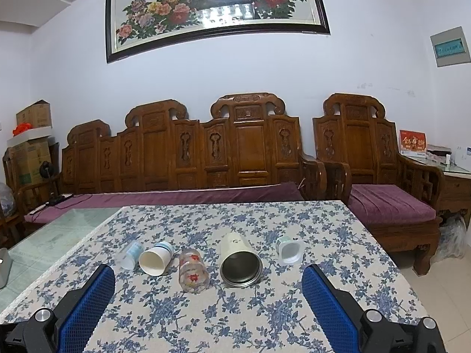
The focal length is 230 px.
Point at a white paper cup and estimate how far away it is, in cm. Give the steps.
Pixel: (154, 260)
Opposite edges: (144, 251), (168, 264)
Span in the image = √((168 − 144)² + (264 − 251)²) = 27 px
Physical span ≈ 6.5 cm
Distance = focal length × physical span / span in the image = 230 × 6.5 / 27 = 55.4 cm
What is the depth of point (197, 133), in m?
1.611
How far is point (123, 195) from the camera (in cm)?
167.8
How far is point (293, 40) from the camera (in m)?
1.272
